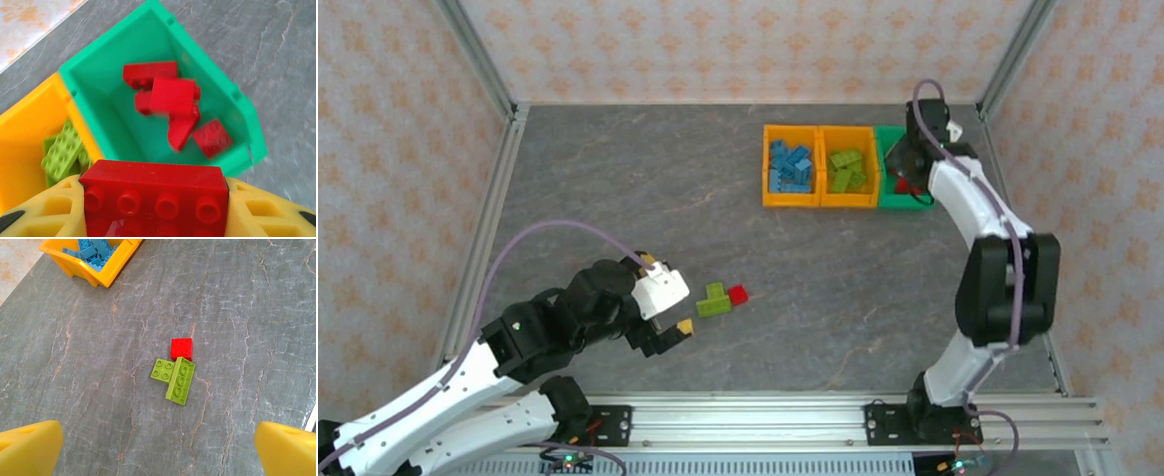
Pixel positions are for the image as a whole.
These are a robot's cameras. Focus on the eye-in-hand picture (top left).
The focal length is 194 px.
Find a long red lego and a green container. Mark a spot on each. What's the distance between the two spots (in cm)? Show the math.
Long red lego: pixel (153, 187), depth ≈ 6.9 cm
Green container: pixel (106, 113), depth ≈ 20.9 cm
Offset across the image ≈ 6.3 cm
Depth offset = 20.9 - 6.9 = 14.0 cm
Distance = √(offset across the image² + depth offset²) = √(6.3² + 14.0²) = 15.4 cm
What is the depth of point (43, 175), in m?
0.240
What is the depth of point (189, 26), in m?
0.255
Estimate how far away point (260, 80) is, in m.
0.221
